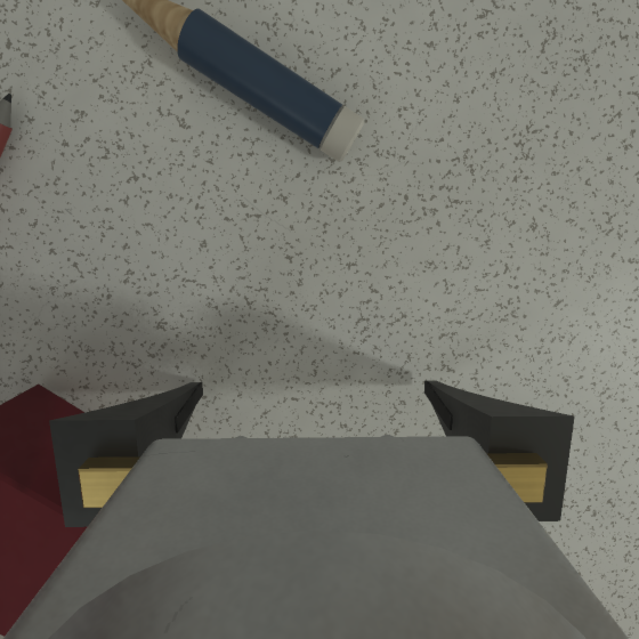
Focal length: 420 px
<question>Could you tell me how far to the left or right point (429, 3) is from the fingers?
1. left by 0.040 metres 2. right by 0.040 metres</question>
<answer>2</answer>
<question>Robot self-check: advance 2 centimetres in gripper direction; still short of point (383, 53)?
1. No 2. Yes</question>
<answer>1</answer>
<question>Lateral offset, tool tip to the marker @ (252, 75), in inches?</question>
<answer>left by 0.7 inches</answer>
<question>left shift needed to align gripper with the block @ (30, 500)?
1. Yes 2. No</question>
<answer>1</answer>
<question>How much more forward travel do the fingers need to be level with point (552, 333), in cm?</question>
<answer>0.9 centimetres</answer>
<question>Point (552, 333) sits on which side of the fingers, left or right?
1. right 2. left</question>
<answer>1</answer>
